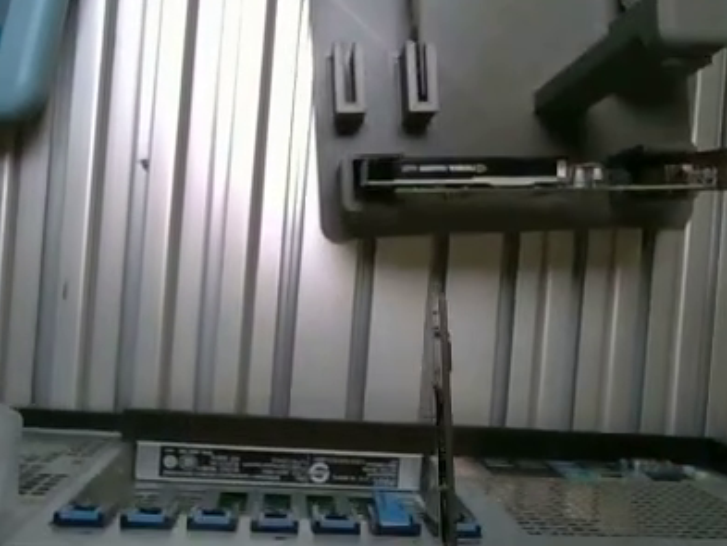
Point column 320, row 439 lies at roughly 36.9 cm from the camera.
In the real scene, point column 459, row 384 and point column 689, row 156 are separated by 16.2 cm, point to point.
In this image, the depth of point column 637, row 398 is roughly 40.1 cm.
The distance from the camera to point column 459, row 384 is 39.2 cm.
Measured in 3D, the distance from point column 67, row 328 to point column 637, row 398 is 30.8 cm.
